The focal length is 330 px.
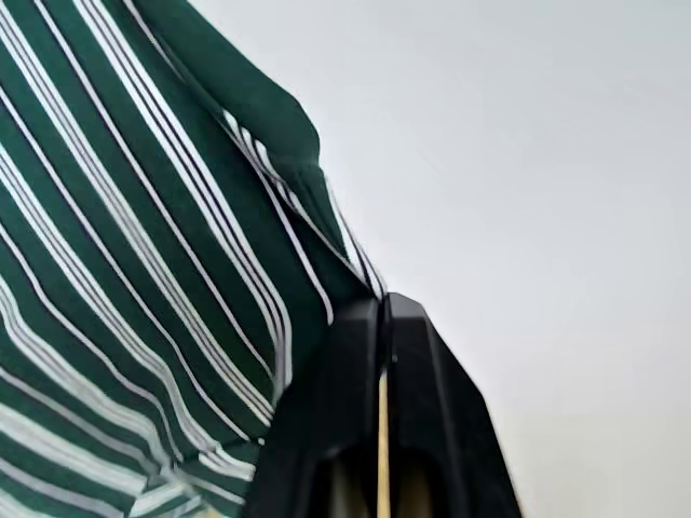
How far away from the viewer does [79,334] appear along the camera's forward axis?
152 mm

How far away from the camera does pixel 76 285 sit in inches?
5.70

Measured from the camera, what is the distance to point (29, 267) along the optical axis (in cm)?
14.2

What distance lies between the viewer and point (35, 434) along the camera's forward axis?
152 millimetres

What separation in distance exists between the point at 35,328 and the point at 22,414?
0.134 ft

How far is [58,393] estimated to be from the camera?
0.512 feet

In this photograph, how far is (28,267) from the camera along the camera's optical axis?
141 millimetres

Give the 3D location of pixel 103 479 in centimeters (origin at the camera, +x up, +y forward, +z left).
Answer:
(-10.3, 16.6, 12.7)

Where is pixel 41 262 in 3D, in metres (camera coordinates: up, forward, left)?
(0.007, 0.141, 0.135)

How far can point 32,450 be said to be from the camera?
0.15m

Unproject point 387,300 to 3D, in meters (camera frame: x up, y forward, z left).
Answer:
(-0.005, 0.076, -0.008)

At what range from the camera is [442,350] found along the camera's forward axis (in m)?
0.07

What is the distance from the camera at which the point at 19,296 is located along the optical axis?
144 mm
